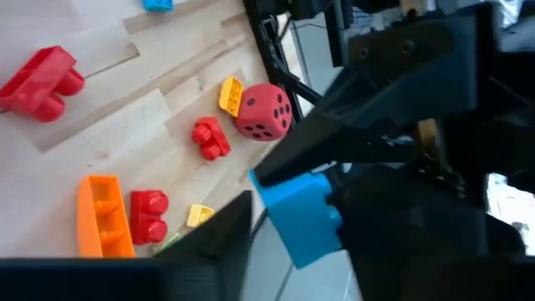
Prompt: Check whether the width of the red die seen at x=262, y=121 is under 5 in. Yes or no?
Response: Yes.

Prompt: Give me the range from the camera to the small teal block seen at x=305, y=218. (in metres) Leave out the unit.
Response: 0.099

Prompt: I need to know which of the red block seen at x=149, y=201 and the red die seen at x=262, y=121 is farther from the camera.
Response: red die

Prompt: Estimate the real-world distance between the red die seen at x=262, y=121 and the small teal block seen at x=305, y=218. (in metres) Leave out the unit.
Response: 0.374

